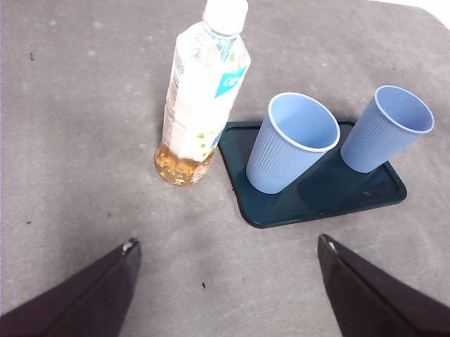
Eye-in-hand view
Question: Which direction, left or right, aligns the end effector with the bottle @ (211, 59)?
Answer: Left.

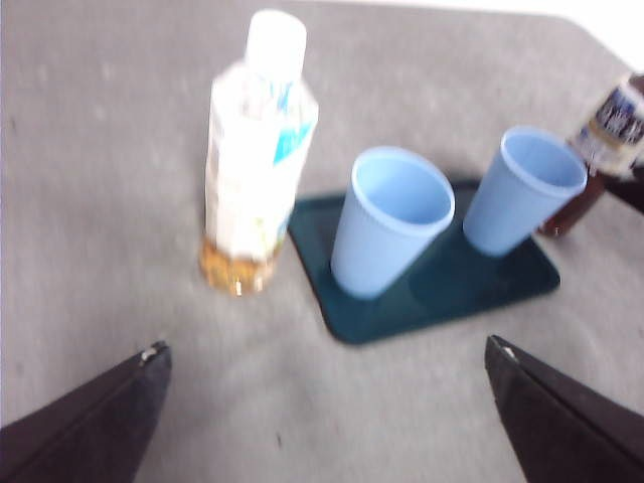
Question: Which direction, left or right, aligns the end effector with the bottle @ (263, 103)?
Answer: Left.

